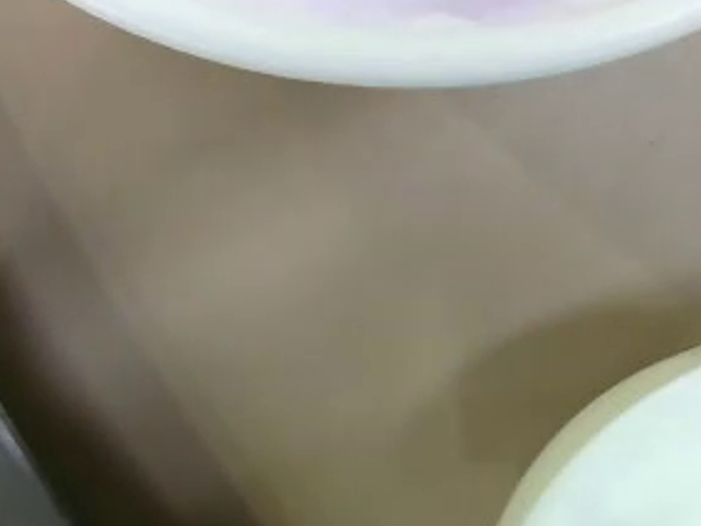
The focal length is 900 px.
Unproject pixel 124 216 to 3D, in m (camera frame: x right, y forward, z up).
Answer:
(-0.043, 0.165, 0.009)

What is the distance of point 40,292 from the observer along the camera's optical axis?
168 mm

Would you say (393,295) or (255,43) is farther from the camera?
(393,295)

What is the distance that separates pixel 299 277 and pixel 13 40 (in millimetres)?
72

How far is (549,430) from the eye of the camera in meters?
0.171

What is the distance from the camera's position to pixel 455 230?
164 millimetres

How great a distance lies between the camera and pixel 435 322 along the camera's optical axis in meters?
0.167

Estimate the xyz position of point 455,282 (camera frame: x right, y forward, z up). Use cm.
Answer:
(1.9, 16.6, -0.4)

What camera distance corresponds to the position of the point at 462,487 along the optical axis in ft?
0.569

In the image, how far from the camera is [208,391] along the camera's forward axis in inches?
6.74

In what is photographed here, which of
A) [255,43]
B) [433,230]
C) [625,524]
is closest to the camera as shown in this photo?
[255,43]

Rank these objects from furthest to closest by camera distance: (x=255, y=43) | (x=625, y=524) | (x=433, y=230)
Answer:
1. (x=433, y=230)
2. (x=625, y=524)
3. (x=255, y=43)

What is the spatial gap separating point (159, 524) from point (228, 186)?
0.071 meters

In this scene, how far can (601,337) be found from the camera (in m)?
0.167

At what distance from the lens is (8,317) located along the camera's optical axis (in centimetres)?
17.0

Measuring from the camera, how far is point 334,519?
0.576 ft

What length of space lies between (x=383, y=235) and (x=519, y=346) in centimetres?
3.4

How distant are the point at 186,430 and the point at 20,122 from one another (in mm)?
68

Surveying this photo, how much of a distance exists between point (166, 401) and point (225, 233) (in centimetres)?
3.5

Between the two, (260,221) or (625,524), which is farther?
(260,221)

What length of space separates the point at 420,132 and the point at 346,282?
3.1 cm

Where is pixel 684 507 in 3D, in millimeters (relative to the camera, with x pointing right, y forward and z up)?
(58, 145, -43)

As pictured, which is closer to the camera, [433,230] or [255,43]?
[255,43]
